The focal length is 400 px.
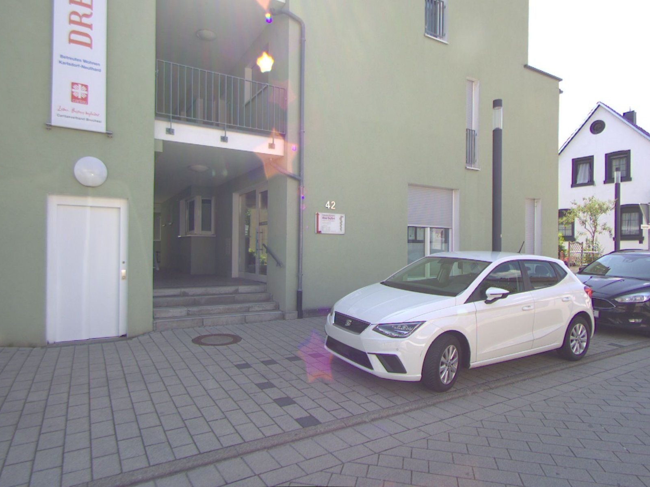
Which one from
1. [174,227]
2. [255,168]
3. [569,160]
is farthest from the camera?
[569,160]

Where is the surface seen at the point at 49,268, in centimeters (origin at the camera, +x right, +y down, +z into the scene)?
(-429, 38, 608)

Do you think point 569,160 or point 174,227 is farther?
point 569,160

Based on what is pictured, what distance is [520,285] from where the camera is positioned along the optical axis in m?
5.17

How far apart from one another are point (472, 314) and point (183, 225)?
1118 centimetres

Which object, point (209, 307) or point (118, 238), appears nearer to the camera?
point (118, 238)

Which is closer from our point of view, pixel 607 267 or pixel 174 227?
pixel 607 267

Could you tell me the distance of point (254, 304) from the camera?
314 inches

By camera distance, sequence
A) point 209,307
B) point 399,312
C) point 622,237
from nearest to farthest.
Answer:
point 399,312 < point 209,307 < point 622,237

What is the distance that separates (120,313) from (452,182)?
27.2ft

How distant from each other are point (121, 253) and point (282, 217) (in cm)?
301

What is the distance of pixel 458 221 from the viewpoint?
10.7 m

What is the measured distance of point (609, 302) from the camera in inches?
280

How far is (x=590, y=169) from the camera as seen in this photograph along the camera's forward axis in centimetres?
2317

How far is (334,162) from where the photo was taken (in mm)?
8620

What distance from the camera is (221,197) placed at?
11.6 metres

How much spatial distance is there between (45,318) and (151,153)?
3.07 m

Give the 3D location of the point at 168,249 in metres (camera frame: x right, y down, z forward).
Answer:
(-5.89, 0.22, 14.80)

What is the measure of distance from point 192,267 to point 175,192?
3.06 meters

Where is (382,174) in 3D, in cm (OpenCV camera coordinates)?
(133, -153, 934)

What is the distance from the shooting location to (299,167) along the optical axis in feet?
26.8

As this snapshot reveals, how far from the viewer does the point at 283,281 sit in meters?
8.02

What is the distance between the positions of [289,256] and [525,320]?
4.46 m
